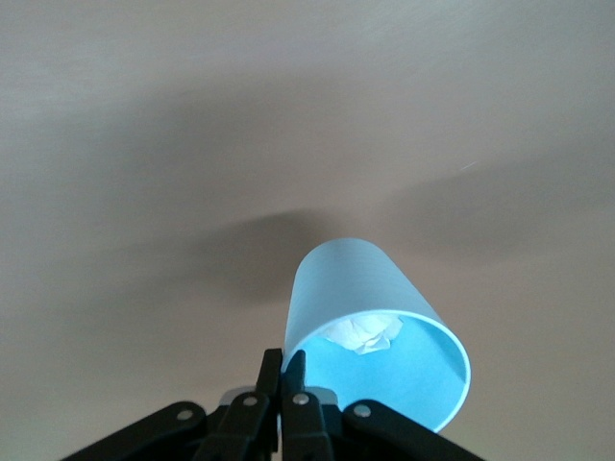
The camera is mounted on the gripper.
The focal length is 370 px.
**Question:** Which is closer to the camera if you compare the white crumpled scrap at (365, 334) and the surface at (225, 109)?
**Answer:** The white crumpled scrap at (365, 334).

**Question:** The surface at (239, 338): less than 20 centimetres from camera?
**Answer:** No.

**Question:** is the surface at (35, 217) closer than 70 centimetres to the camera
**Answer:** Yes.

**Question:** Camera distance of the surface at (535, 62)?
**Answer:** About 24.4 centimetres.

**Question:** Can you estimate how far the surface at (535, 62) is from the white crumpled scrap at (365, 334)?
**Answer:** About 21.0 centimetres.

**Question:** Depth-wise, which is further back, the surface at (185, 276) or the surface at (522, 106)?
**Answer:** The surface at (185, 276).

